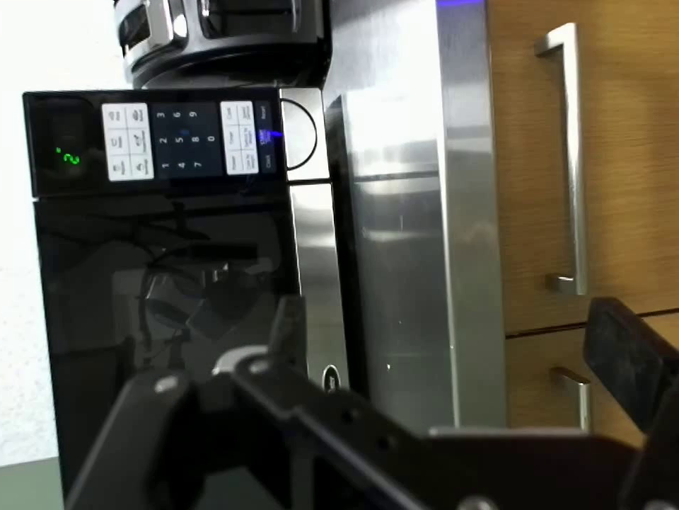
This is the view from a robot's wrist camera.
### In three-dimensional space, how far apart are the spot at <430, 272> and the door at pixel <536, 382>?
11.0 cm

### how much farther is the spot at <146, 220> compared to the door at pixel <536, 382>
9.9 cm

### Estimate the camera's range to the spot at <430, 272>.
34.4 cm

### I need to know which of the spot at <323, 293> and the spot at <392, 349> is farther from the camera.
the spot at <323, 293>

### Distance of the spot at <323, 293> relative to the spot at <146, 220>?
17.6 cm

